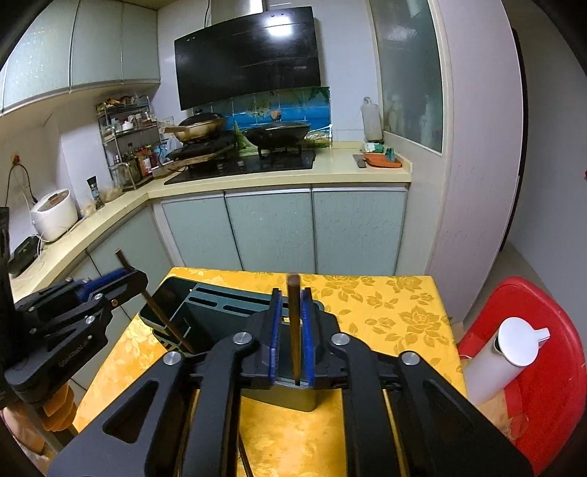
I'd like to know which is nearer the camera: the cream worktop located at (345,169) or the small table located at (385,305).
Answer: Pretty sure it's the small table.
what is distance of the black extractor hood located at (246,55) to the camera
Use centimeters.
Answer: The black extractor hood located at (246,55) sits about 89.5 centimeters away.
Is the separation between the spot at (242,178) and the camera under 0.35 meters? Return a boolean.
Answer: False
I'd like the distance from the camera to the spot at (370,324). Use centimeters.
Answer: 36.3 centimeters from the camera.
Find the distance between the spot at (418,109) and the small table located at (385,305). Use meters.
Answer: Just about 0.678 meters.
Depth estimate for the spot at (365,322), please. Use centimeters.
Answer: Its depth is about 36.9 centimeters.
